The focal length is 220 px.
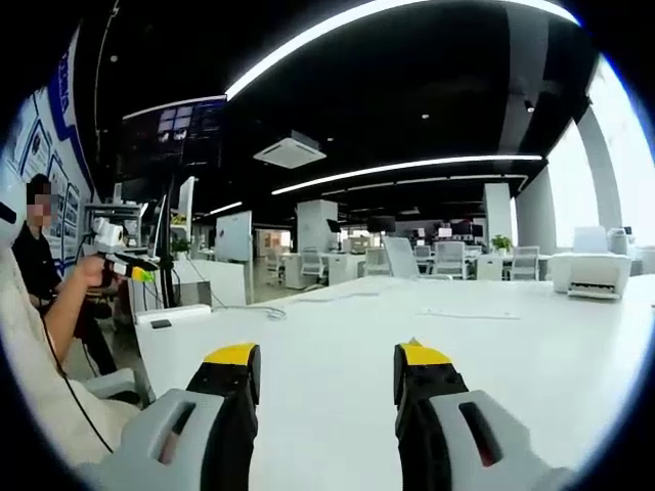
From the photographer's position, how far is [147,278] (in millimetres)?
342

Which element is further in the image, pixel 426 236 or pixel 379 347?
pixel 426 236

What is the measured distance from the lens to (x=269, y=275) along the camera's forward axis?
499.8cm

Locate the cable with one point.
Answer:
[268, 311]

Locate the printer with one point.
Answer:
(588, 277)

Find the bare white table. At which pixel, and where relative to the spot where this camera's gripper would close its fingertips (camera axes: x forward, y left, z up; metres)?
[430, 338], offset (0.234, -0.191, -0.121)

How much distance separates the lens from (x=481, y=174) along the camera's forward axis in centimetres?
397.3

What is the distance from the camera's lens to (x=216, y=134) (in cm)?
72.2

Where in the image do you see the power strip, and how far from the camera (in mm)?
[176,316], 434 mm

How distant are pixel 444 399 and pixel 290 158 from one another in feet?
12.58

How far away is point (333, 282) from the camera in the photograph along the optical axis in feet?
12.92

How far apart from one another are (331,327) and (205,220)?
5304 mm

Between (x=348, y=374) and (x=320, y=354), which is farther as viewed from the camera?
(x=320, y=354)

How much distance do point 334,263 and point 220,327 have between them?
3.52 m

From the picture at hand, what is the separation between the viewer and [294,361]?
303mm

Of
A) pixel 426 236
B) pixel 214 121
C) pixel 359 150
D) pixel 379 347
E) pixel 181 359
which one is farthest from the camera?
pixel 426 236

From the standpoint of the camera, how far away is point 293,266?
14.716 ft

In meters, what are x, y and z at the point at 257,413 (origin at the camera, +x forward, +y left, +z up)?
(0.173, 0.075, -0.178)

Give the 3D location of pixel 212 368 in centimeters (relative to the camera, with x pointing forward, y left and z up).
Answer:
(7.4, 5.0, -5.3)

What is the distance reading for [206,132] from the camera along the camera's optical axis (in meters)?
0.70

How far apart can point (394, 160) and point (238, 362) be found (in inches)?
178.59
